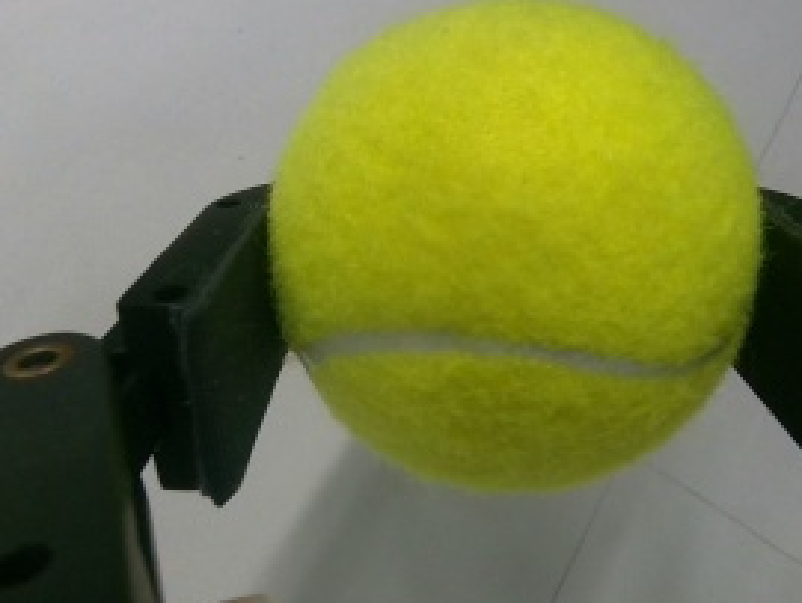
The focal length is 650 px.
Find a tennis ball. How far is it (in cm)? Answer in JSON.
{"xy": [518, 197], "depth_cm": 7.2}
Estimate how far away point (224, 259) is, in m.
0.08
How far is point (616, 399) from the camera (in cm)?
7.7
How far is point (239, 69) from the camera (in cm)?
20.8
